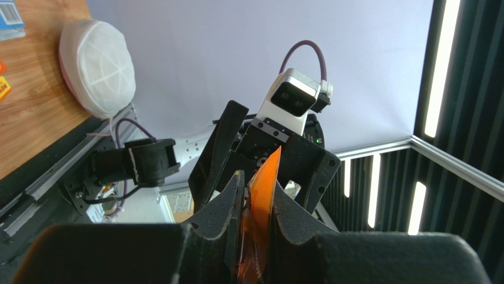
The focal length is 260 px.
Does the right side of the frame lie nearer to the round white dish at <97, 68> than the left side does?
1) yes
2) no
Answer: 2
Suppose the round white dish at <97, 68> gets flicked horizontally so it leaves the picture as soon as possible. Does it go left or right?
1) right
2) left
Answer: 2
